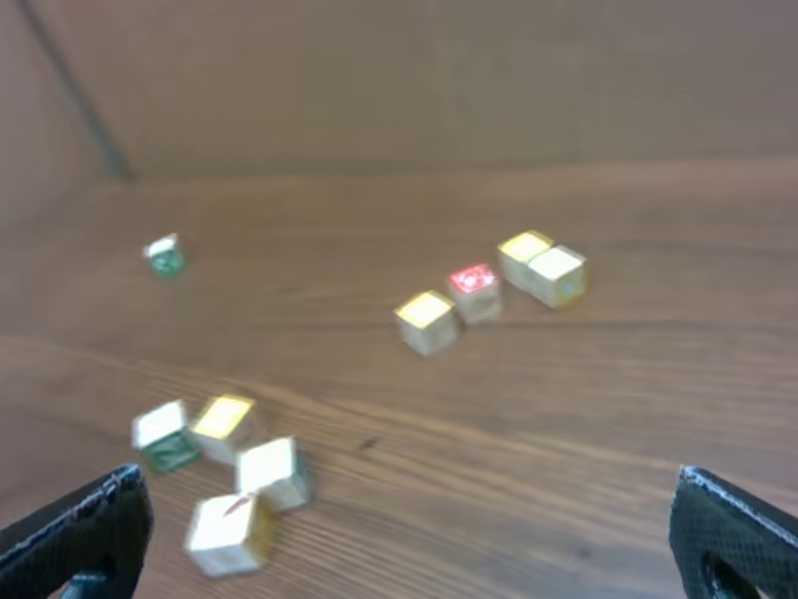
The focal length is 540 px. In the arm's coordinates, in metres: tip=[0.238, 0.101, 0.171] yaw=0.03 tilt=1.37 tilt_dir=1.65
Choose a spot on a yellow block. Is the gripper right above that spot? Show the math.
Yellow block: at (225, 413)
Where the gripper would land: below the picture
Error right in the picture ≈ -0.162 m
Error up in the picture ≈ 0.185 m
Picture right, in the arm's axes = (cos(yaw), sin(yaw)) = (cos(0.03), sin(0.03)) = (1.000, 0.030)
Picture up, in the arm's axes = (-sin(yaw), cos(yaw)) = (-0.030, 1.000)
Move = error right × picture right + error up × picture up = -0.162 × (1.000, 0.030) + 0.185 × (-0.030, 1.000) = (-0.168, 0.180) m
New position = tip + move = (0.238, 0.101) + (-0.168, 0.180) = (0.070, 0.281) m
Length of the move = √((-0.168)² + 0.180²) = 0.246 m
Lined up (within 0.02 m)? 0.246 ≥ 0.02, so no
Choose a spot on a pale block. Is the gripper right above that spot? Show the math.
Pale block: at (270, 475)
Where the gripper would land: below the picture
Error right in the picture ≈ -0.117 m
Error up in the picture ≈ 0.130 m
Picture right, in the arm's axes = (cos(yaw), sin(yaw)) = (cos(0.03), sin(0.03)) = (1.000, 0.030)
Picture up, in the arm's axes = (-sin(yaw), cos(yaw)) = (-0.030, 1.000)
Move = error right × picture right + error up × picture up = -0.117 × (1.000, 0.030) + 0.130 × (-0.030, 1.000) = (-0.121, 0.126) m
New position = tip + move = (0.238, 0.101) + (-0.121, 0.126) = (0.117, 0.227) m
Length of the move = √((-0.121)² + 0.126²) = 0.175 m
Lined up (within 0.02 m)? 0.175 ≥ 0.02, so no
